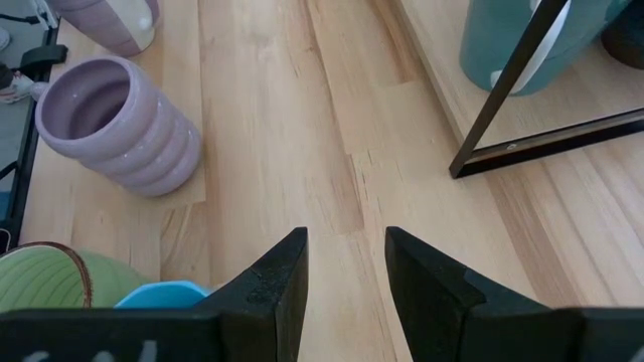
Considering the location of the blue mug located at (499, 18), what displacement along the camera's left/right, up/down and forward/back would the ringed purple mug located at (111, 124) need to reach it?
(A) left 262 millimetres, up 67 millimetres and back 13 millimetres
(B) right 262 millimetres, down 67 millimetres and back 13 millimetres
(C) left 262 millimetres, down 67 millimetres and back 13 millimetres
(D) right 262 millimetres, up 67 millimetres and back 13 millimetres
D
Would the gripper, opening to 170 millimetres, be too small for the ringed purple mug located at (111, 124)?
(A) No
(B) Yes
A
